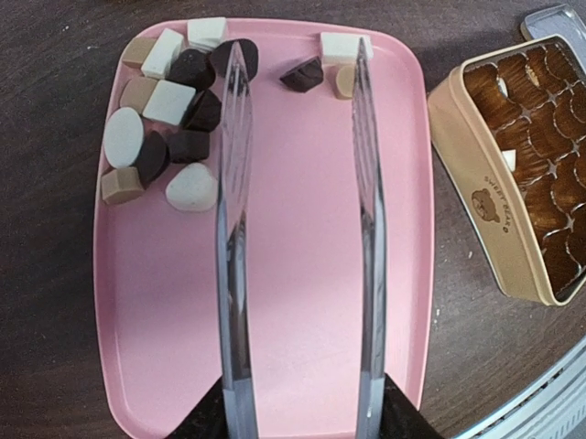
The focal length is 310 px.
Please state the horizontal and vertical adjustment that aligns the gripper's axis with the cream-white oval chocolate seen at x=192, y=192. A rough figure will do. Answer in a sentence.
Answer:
Pointing the fingers straight at the cream-white oval chocolate seen at x=192, y=192 calls for a shift of 6cm left and 4cm up.
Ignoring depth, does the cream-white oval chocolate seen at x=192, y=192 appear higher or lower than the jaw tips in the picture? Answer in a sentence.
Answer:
The cream-white oval chocolate seen at x=192, y=192 is higher in the picture.
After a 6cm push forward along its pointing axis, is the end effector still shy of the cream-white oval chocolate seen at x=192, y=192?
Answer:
yes
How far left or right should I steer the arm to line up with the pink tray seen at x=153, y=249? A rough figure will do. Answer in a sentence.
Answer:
The left/right displacement of the pink tray seen at x=153, y=249 relative to the tool tip is 10cm left.
